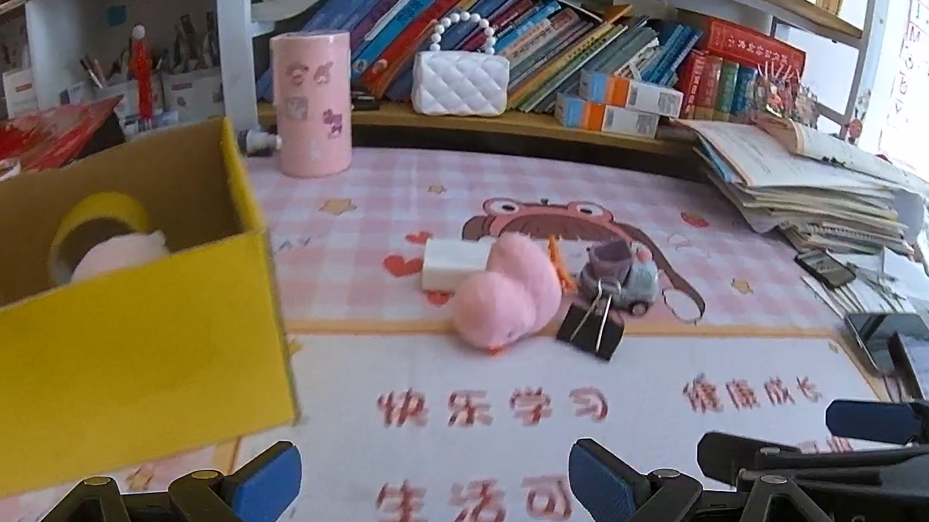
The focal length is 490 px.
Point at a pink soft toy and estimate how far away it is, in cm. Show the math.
Position in the image: (506, 303)
Endpoints: (472, 345), (546, 251)
Apparent size = sqrt((546 - 472)^2 + (345 - 251)^2) = 120 px
Physical size ≈ 7.7 cm
Distance from the camera = focal length * physical size / apparent size = 490 * 7.7 / 120 = 31.4 cm
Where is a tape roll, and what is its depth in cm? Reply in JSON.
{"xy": [102, 217], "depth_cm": 28.3}
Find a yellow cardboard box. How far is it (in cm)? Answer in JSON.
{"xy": [36, 386], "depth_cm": 16.9}
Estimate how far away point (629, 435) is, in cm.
26.8
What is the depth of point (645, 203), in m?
0.537
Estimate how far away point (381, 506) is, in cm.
22.7
